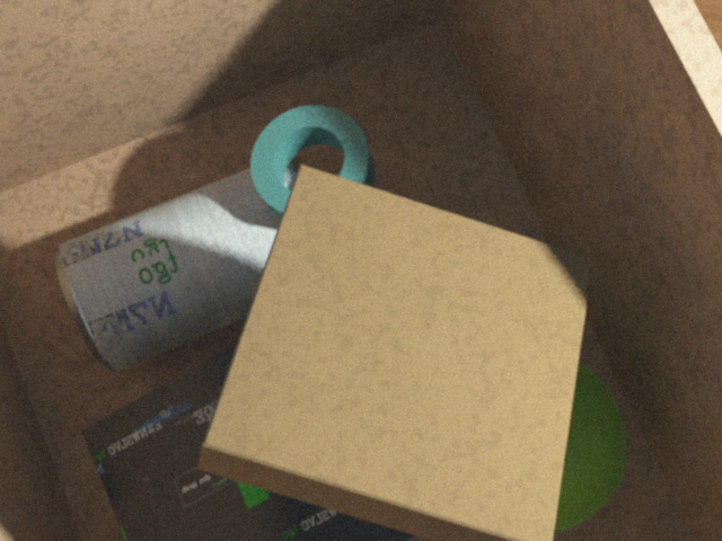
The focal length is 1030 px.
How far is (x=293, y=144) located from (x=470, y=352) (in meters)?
0.16

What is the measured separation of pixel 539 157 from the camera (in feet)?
1.64

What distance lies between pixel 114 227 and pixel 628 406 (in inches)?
10.56

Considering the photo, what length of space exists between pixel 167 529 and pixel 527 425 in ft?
0.52

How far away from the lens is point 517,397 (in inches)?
13.72

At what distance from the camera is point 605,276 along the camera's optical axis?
479mm

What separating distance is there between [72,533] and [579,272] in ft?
0.89

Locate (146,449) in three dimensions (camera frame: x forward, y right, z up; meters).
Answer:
(0.419, -0.087, -0.072)

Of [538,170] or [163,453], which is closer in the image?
[163,453]

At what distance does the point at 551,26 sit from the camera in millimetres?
420

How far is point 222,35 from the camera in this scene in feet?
1.57

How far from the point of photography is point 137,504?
1.368ft

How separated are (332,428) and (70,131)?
0.25m

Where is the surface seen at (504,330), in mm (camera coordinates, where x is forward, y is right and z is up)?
(360, 50, -21)

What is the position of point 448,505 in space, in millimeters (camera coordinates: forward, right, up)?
(325, 27, -74)

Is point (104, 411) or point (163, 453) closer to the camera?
point (163, 453)

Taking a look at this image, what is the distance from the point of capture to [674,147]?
0.36 meters

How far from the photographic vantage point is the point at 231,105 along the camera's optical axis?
552 mm

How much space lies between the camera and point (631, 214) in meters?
0.42

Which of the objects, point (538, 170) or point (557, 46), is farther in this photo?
point (538, 170)

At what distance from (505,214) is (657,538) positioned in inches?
7.04
